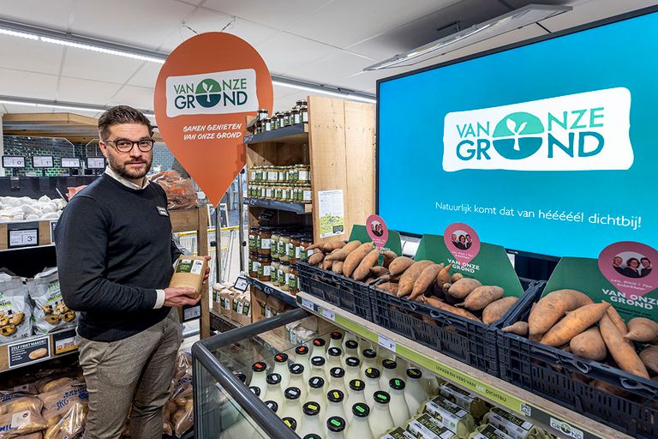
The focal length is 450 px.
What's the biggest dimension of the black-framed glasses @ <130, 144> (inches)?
6.1
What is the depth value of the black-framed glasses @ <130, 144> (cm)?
146.4
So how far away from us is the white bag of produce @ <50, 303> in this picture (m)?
1.680
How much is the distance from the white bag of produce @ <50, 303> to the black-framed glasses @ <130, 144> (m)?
0.725
